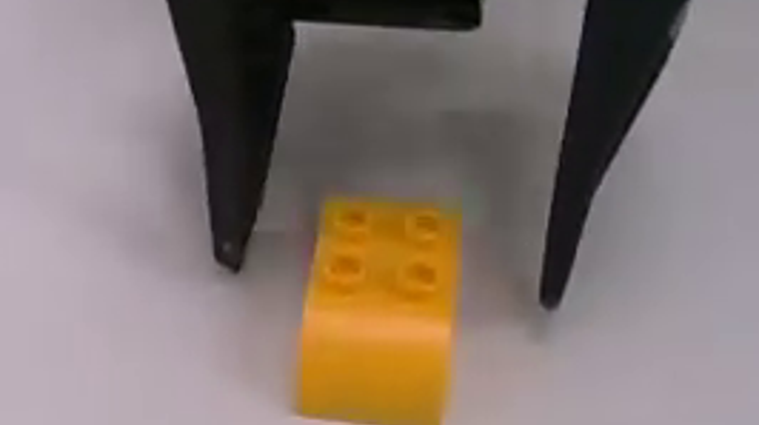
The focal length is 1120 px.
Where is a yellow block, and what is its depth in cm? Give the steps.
Position in the image: (386, 260)
Edge pixels: (367, 424), (392, 203)
Apparent size = √((392 − 367)² + (424 − 203)²) = 222 px
Actual size ≈ 5.2 cm
Distance = focal length × actual size / apparent size = 1120 × 5.2 / 222 = 26.2 cm
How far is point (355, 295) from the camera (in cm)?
24.0
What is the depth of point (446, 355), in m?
0.231
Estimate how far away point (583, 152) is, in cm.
23.2
